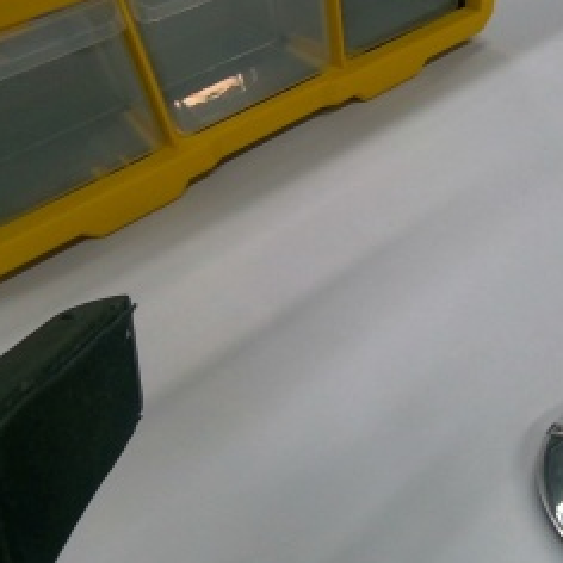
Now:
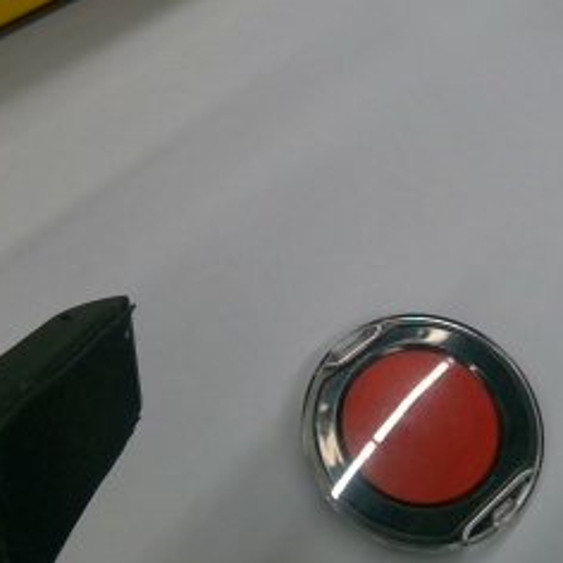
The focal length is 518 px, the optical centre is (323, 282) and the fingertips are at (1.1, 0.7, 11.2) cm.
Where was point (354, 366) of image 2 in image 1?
out of view
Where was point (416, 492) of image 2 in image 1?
out of view
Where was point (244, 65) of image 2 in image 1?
[445, 181]
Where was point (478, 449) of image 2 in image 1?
out of view
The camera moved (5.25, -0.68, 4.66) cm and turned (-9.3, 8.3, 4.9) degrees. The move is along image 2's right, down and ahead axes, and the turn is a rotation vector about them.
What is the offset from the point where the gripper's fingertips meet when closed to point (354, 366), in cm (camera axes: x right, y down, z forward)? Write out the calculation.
Same point in image 1: out of view, so can't triangulate
Estimated depth ≈ 14.1 cm
Right of the camera = (x − centre x) × depth / focal length = (354 − 323) × 14.1 / 518 = 0.8 cm
Down from the camera = (y − centre y) × depth / focal length = (366 − 282) × 14.1 / 518 = 2.3 cm
From the fingertips = (right, down, depth) − fingertips = (0.8, 2.3, 14.1) − (1.1, 0.7, 11.2) = (-0.3, 1.6, 2.9) cm
Would closing now pinch that exact spot? no
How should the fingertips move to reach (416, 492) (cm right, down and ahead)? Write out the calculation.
Same point in image 1: out of view, so can't triangulate
Estimated depth ≈ 12.3 cm
Right of the camera = (x − centre x) × depth / focal length = (416 − 323) × 12.3 / 518 = 2.2 cm
Down from the camera = (y − centre y) × depth / focal length = (492 − 282) × 12.3 / 518 = 5.0 cm
From the fingertips = (right, down, depth) − fingertips = (2.2, 5.0, 12.3) − (1.1, 0.7, 11.2) = (1.1, 4.3, 1.1) cm
Would closing now pinch that exact spot? no
